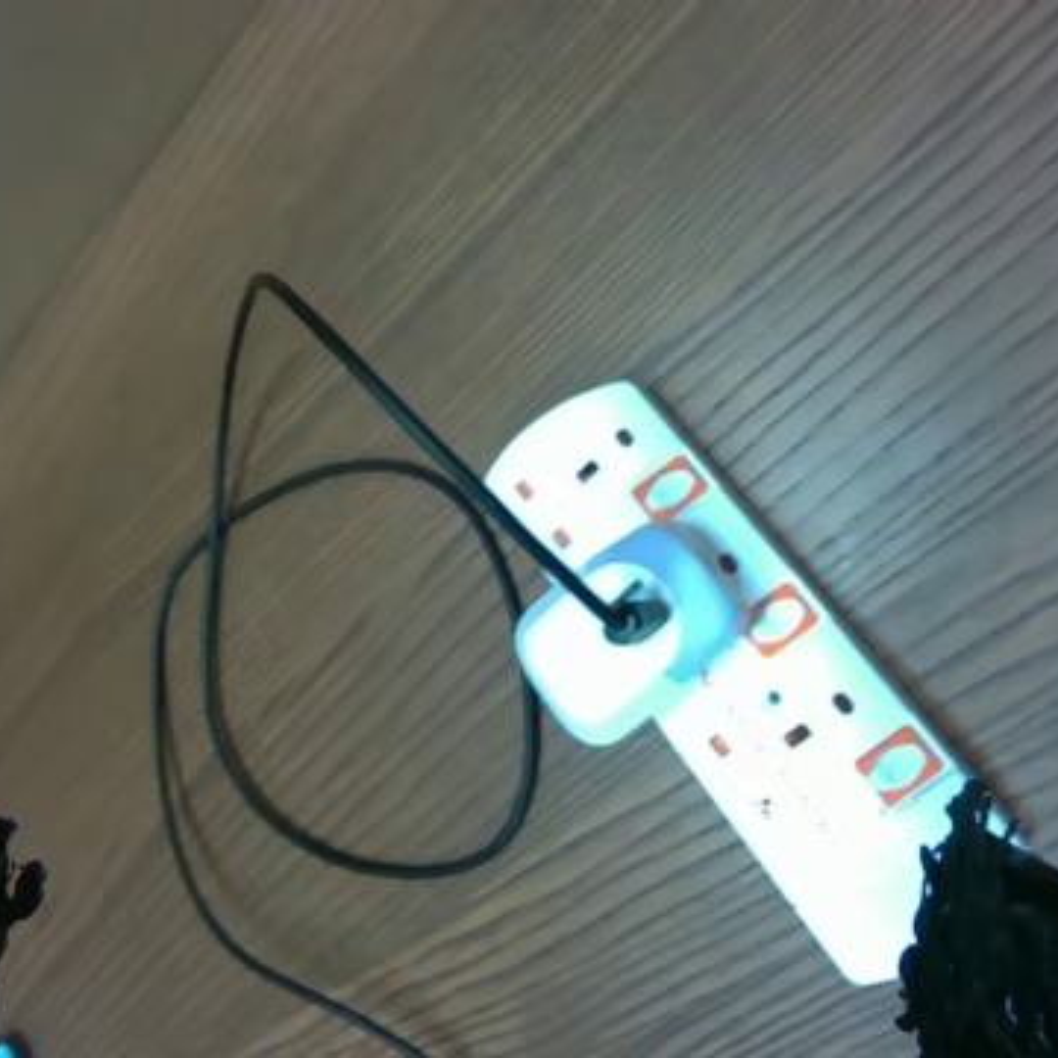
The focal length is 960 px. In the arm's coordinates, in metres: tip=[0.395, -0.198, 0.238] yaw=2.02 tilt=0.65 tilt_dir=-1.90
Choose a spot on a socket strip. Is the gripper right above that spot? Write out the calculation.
Socket strip: pixel (789, 721)
Where the gripper would land: (824, 644)
Gap right in the picture ~ -0.009 m
Gap up in the picture ~ -0.024 m
Picture right, in the arm's axes = (cos(yaw), sin(yaw)) = (cos(2.02), sin(2.02)) = (-0.434, 0.901)
Picture up, in the arm's axes = (-sin(yaw), cos(yaw)) = (-0.901, -0.434)
Move = gap right * picture right + gap up * picture up = -0.009 * (-0.434, 0.901) + (-0.024) * (-0.901, -0.434) = (0.026, 0.002) m
Target = tip + move = (0.395, -0.198) + (0.026, 0.002) = (0.421, -0.196) m
Length of the move = sqrt(0.026**2 + 0.002**2) = 0.026 m
Lined up (within 0.02 m)? 0.026 >= 0.02, so no
